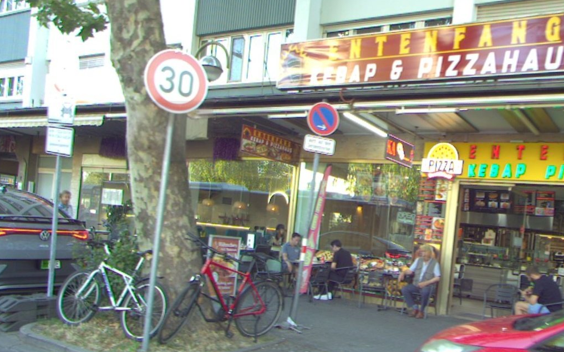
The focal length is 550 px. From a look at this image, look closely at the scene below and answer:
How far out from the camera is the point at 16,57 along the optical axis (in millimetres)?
19930

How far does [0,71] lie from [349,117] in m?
15.4

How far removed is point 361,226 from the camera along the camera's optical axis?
13.4 metres

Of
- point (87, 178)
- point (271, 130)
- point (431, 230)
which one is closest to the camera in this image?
point (431, 230)

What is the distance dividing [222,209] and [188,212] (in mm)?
15210

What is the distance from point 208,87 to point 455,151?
555cm

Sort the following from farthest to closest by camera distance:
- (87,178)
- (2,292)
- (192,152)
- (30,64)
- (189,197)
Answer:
(30,64) → (87,178) → (2,292) → (189,197) → (192,152)

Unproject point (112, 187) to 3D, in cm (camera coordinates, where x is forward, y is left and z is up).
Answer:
(1838, 522, -40)

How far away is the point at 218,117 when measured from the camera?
1110 cm

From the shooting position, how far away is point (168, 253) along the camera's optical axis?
6.38 m

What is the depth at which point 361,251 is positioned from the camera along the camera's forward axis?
13438 millimetres

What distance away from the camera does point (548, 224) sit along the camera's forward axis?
43.6ft

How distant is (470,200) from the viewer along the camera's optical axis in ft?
42.7

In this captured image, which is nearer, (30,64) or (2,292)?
(2,292)

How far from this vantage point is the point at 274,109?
10002mm

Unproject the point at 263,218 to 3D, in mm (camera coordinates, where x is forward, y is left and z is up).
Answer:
(21232, 652, -1590)

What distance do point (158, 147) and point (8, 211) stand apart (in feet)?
10.7

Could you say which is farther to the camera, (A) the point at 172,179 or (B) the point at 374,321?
(B) the point at 374,321

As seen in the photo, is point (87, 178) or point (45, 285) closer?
point (45, 285)

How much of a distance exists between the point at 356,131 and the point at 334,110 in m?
3.88

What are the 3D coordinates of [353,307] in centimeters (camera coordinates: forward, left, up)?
(999, -133, -236)

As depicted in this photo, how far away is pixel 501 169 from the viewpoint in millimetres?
9325

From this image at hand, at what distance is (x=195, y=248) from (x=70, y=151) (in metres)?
1.81
